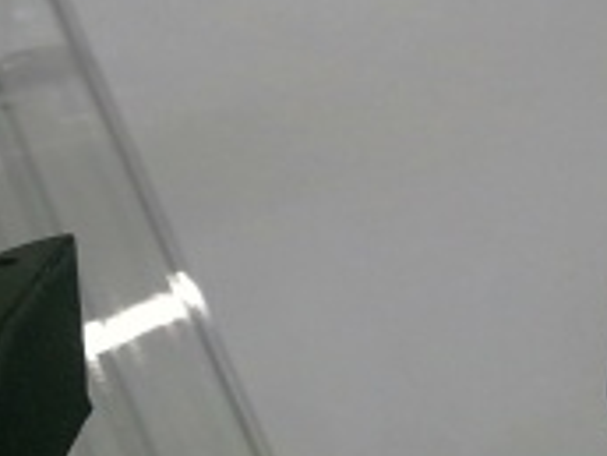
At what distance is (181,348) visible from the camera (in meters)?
0.21

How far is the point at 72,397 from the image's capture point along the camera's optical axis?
0.09 meters

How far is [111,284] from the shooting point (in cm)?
21.1

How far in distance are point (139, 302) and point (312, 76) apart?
0.10 meters

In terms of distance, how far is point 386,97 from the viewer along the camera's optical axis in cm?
26.5

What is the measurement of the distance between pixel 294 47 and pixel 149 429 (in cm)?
13.4

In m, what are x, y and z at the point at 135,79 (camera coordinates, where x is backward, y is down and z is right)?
(-0.238, -0.045, -0.052)

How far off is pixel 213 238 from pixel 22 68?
0.248ft

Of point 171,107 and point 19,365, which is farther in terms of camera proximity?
point 171,107

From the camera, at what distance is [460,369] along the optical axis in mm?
235

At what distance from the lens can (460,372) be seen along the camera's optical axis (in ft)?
0.77

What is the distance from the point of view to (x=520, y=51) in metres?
0.29

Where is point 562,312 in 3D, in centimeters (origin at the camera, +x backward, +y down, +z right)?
(-25.5, 2.8, 8.5)

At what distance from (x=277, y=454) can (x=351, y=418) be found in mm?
25

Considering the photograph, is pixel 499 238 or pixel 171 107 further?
pixel 499 238

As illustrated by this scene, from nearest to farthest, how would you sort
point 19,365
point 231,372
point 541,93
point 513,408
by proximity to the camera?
point 19,365
point 231,372
point 513,408
point 541,93

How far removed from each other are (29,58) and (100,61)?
0.81 inches

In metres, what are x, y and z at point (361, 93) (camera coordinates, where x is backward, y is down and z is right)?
(-0.262, -0.045, 0.019)

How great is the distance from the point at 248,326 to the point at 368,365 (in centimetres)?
3.8

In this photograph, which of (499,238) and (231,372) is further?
(499,238)

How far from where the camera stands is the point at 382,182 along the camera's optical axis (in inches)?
9.91

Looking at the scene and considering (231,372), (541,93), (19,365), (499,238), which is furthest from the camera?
(541,93)

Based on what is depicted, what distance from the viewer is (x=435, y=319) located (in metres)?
0.24
